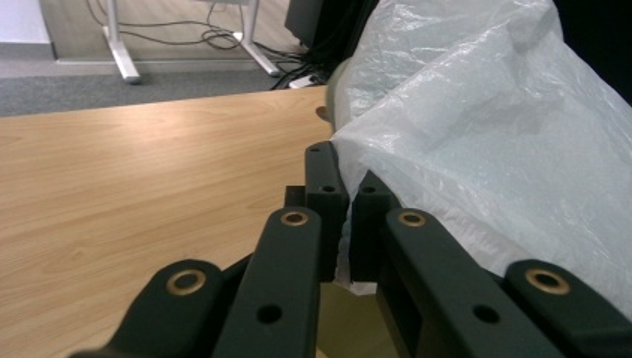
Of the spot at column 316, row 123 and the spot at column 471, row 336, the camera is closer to the spot at column 471, row 336.
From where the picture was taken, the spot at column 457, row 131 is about 12.7 centimetres away.
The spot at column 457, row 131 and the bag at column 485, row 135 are 1.6 centimetres apart.
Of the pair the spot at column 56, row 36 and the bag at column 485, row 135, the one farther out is the spot at column 56, row 36.
